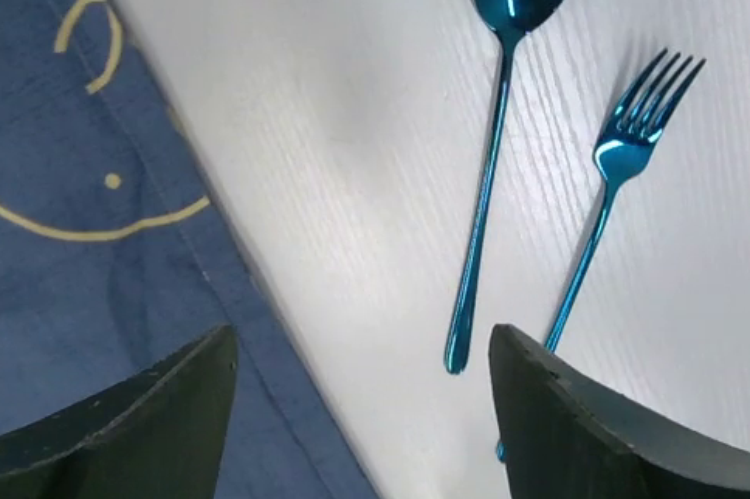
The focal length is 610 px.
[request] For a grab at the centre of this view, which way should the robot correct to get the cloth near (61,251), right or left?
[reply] Left
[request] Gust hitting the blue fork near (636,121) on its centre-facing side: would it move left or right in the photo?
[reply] Right
